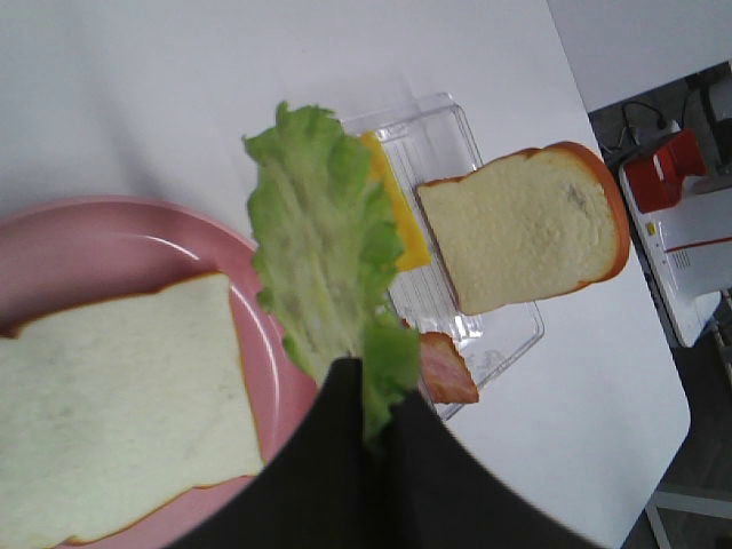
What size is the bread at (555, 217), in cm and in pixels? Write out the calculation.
Real size ≈ 13.1 cm
Endpoints: (442, 257), (620, 196)
Size in pixels = √((620 - 442)² + (257 - 196)²) = 188 px
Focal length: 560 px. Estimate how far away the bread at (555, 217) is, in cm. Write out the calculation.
Depth = focal length · real size / size in pixels = 560 · 13.1 / 188 = 39.0 cm
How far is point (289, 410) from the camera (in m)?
0.315
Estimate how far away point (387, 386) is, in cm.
10.1
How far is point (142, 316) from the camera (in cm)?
26.3
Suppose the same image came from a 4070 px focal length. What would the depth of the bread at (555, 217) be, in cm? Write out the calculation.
Depth = focal length · real size / size in pixels = 4070 · 13.1 / 188 = 283.6 cm
